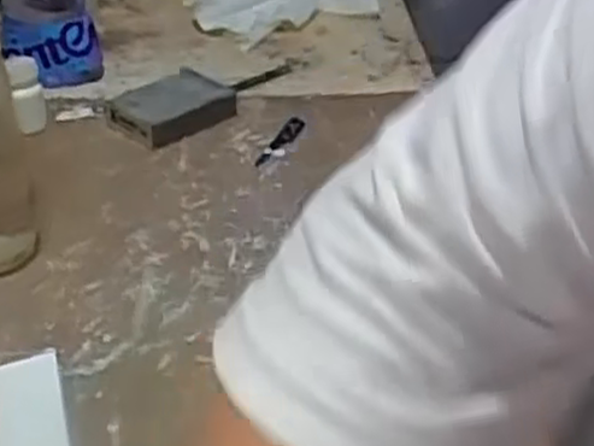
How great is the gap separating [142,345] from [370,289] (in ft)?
1.188

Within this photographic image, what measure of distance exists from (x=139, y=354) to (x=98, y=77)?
0.459m

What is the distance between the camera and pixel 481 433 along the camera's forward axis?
0.250 metres

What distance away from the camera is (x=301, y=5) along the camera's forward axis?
3.421ft

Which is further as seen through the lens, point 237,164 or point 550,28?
point 237,164

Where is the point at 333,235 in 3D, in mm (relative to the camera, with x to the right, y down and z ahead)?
(10, 4, 258)

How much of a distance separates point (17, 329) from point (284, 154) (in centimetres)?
27.9

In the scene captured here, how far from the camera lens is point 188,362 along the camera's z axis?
1.849 feet

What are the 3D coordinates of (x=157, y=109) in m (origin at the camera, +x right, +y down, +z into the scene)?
(-0.130, -0.106, 0.824)

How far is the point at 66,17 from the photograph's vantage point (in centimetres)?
90.5

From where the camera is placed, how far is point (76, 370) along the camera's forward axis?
1.825 ft

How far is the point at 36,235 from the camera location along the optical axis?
0.667 m

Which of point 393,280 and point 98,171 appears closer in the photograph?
point 393,280

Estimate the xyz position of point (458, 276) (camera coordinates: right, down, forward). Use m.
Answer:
(0.042, 0.014, 0.238)

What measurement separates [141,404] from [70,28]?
0.509 metres

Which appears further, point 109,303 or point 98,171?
point 98,171

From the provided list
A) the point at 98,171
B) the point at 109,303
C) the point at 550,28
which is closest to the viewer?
the point at 550,28

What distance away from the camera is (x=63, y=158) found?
765 millimetres

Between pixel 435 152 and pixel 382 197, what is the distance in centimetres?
1.9

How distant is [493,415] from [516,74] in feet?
0.304

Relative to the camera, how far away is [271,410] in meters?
0.244

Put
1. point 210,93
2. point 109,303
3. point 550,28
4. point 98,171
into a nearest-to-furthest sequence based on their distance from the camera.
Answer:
point 550,28, point 109,303, point 98,171, point 210,93

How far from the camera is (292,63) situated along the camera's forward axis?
0.954 meters
